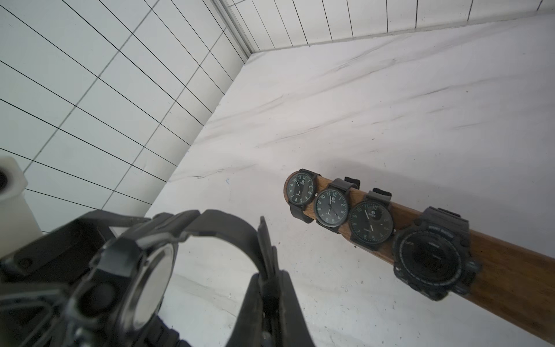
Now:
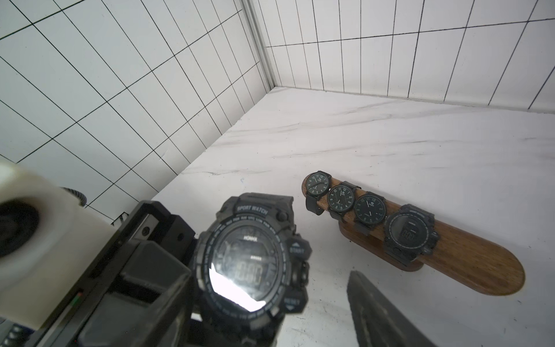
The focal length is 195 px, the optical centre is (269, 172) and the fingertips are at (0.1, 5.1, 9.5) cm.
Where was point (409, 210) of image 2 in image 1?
[427, 226]
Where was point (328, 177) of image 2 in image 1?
[313, 178]
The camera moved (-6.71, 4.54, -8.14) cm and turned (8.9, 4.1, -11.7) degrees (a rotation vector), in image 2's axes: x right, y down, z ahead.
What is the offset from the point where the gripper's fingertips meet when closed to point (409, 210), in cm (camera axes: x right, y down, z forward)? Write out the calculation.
In image 1: (427, 226)
Lens distortion: small
Without the rotation = (427, 226) rotated by (-8.9, -4.1, 11.7) degrees = (398, 287)
Parallax in y = 287 - 210 = 77 px
Pixels from centre = 287 - 172 = 115 px
Depth = (focal length × move down - pixels from centre × move ahead) / parallax = (195 × 4.54 - 115 × (-8.14)) / 77 = (885.3 - (-936.1)) / 77 = 1821.4 / 77 = 23.7 cm
Right of the camera ≈ 17.1 cm
Down from the camera ≈ 4.3 cm
Offset = (right, down, depth) - fingertips = (17.1, 4.3, 23.7) - (0.1, 5.1, 9.5) = (17.0, -0.8, 14.2) cm
Would the fingertips close on that exact spot? no
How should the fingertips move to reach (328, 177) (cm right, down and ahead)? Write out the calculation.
In image 1: (313, 178)
Lens distortion: small
Without the rotation = (313, 178) rotated by (-8.9, -4.1, 11.7) degrees = (294, 216)
Parallax in y = 216 - 177 = 39 px
Pixels from centre = 216 - 172 = 44 px
Depth = (focal length × move down - pixels from centre × move ahead) / parallax = (195 × 4.54 - 44 × (-8.14)) / 39 = (885.3 - (-358.16)) / 39 = 1243.46 / 39 = 31.9 cm
Right of the camera = (x - centre x) × depth / focal length = (328 - 269) × 31.9 / 195 = 9.7 cm
Down from the camera = (y - centre y) × depth / focal length = (177 - 172) × 31.9 / 195 = 0.8 cm
Offset = (right, down, depth) - fingertips = (9.7, 0.8, 31.9) - (0.1, 5.1, 9.5) = (9.6, -4.3, 22.4) cm
Would the fingertips close on that exact spot? no
